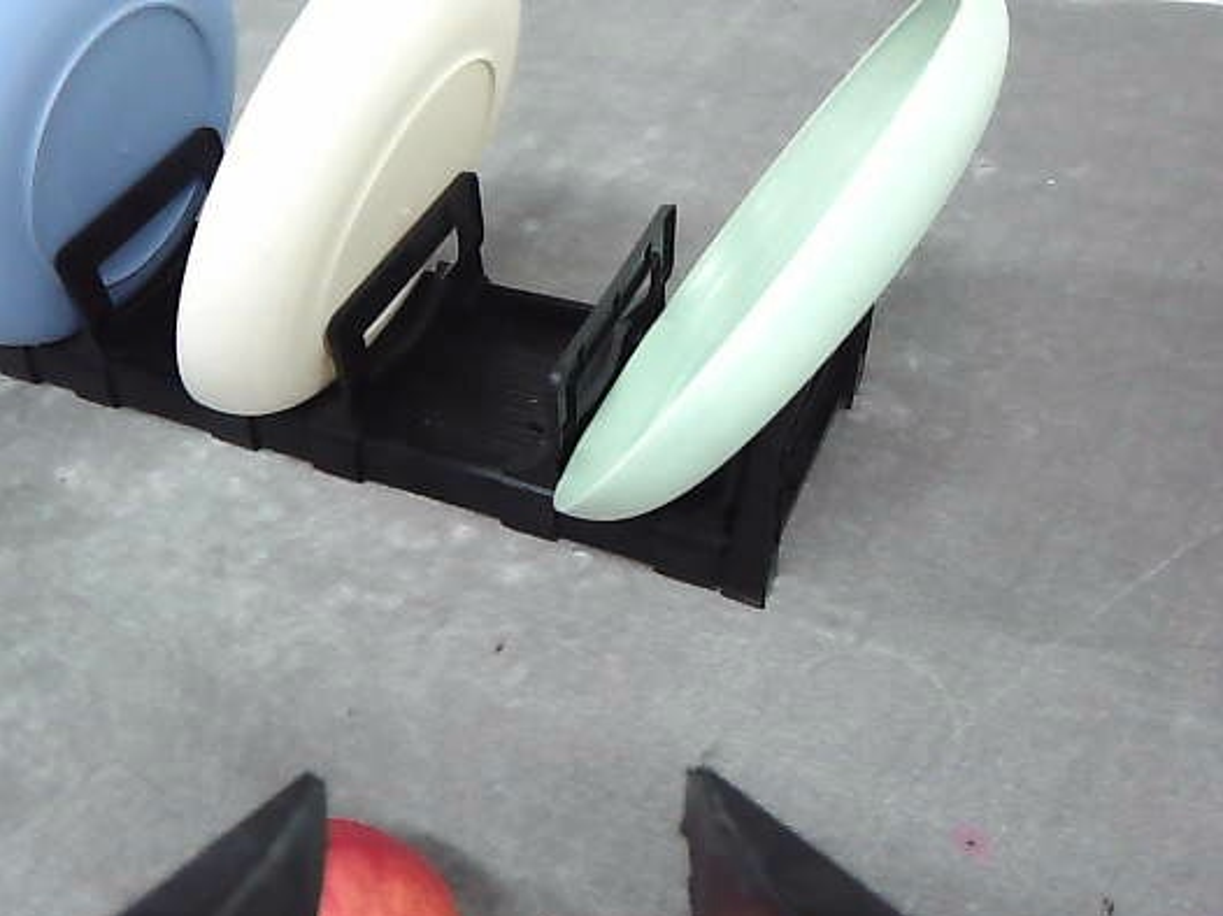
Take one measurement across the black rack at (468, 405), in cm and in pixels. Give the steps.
Actual span ≈ 12.1 cm
Opposite edges: (361, 480), (452, 184)
Span in pixels = √((452 - 361)² + (480 - 184)²) = 310 px
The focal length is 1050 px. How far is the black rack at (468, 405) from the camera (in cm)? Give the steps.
Depth = focal length · actual span / span in pixels = 1050 · 12.1 / 310 = 41.0 cm
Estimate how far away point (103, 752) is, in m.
0.36
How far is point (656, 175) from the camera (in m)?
0.53
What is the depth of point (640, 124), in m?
0.57
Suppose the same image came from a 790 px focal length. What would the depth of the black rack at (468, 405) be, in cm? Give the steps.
Depth = focal length · actual span / span in pixels = 790 · 12.1 / 310 = 30.8 cm
